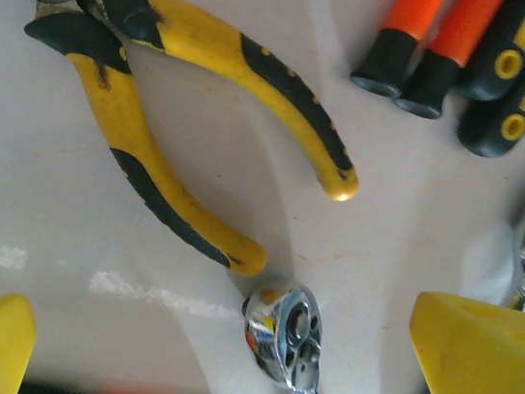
What is the remaining forward travel for the fingers to reach the pliers at (134, 128)? 30 mm
Should the gripper go up or down in the onboard camera view so it's aimed squarely at the pliers at (134, 128)? up
With respect to the gripper, is the pliers at (134, 128) located on the left or on the right? left
